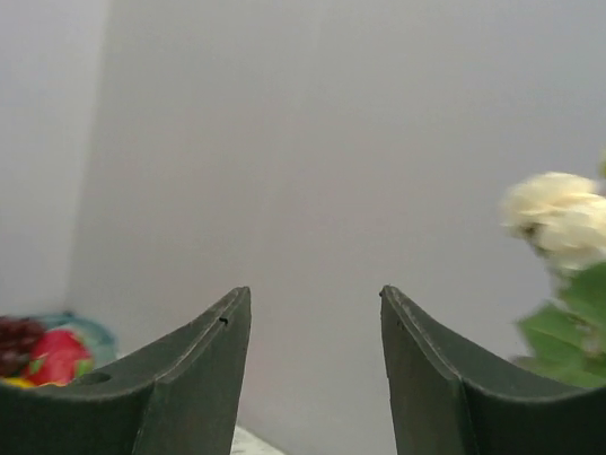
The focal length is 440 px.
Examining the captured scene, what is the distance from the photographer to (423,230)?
1.950 ft

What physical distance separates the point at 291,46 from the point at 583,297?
520 mm

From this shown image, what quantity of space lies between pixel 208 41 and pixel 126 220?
34.6 cm

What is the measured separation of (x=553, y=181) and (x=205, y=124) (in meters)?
0.551

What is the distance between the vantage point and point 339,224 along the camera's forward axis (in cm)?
64.6

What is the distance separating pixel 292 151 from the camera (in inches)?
26.23

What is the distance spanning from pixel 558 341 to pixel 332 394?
44.4cm

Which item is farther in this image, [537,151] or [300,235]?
[300,235]

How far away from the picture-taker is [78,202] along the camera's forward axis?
2.827 feet

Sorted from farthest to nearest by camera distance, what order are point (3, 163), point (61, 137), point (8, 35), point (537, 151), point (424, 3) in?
point (61, 137)
point (3, 163)
point (8, 35)
point (424, 3)
point (537, 151)

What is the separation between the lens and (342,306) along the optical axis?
652 millimetres

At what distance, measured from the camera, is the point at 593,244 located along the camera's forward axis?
274 millimetres

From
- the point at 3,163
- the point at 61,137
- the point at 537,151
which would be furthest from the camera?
the point at 61,137

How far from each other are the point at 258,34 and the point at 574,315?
572mm

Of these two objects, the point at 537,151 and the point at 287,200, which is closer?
the point at 537,151

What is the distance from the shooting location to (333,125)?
63.6 centimetres

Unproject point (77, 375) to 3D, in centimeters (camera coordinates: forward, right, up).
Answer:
(63.3, -32.2, -21.1)

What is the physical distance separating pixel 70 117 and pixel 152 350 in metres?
0.817

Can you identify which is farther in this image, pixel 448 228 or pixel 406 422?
pixel 448 228

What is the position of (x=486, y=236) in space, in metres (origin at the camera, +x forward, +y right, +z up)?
(0.560, 0.236, -0.012)

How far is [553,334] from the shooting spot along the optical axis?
28.2 cm

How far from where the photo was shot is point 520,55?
527 millimetres

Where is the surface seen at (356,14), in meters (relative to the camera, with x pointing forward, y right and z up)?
(0.605, 0.072, 0.290)
